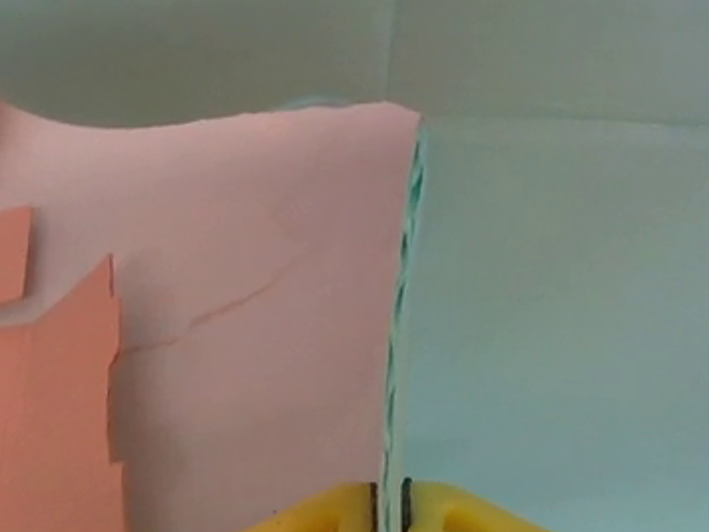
1. Tell me the distance between point (528, 222) and point (423, 311). Use centimeters. Roughly is fine. Return JSON.
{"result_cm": 2}
2. Tell me the distance between point (78, 389) and point (522, 26). Use centimeters. Roughly is fine. Return JSON.
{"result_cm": 16}
3. Tell me the distance between point (361, 234) and point (656, 204). Use centimeters. Roughly is fine. Return JSON.
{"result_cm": 17}
4. is point (528, 222) behind point (361, 234) depth-wise
Return JSON.
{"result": false}
5. camera to point (592, 16) distance pls
Use centimeters. Roughly is fine. Return JSON.
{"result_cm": 6}
6. Need the closer of point (656, 204) and point (78, 389) to the camera. Return JSON.
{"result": "point (656, 204)"}
